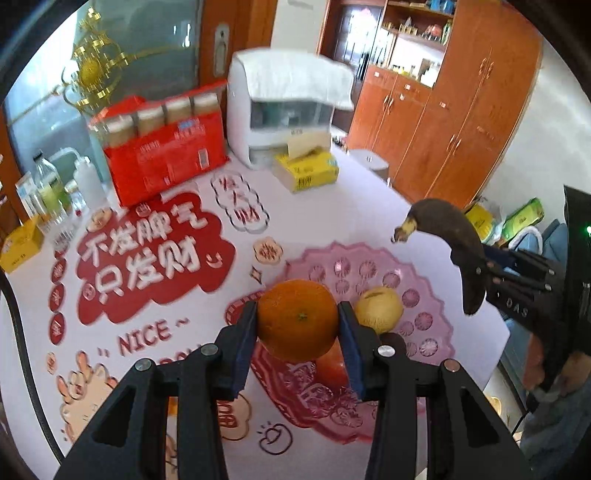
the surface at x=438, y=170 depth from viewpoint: 57 in
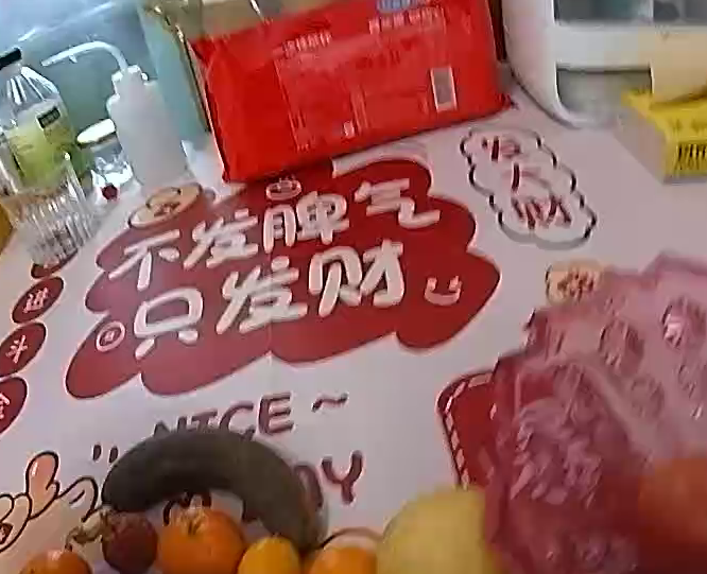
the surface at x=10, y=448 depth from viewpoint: 16 in
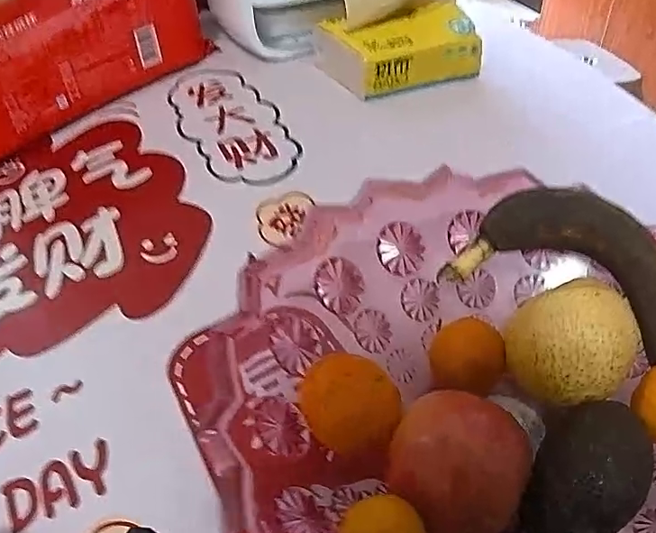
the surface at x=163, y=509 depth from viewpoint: 10 in
